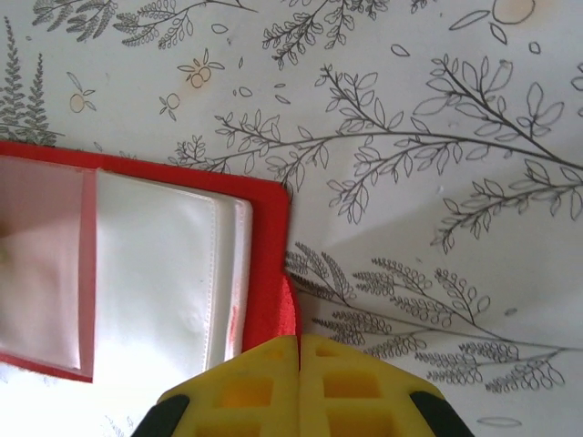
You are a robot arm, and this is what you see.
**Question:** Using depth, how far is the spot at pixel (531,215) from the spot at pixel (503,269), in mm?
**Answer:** 16

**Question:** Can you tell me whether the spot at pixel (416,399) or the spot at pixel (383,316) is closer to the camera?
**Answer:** spot at pixel (416,399)

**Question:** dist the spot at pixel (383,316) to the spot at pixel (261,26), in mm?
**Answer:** 99

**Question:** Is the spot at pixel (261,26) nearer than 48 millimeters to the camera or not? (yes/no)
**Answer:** No.

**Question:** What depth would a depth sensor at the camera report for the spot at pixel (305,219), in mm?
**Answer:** 116

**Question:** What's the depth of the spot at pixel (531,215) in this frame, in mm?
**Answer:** 91

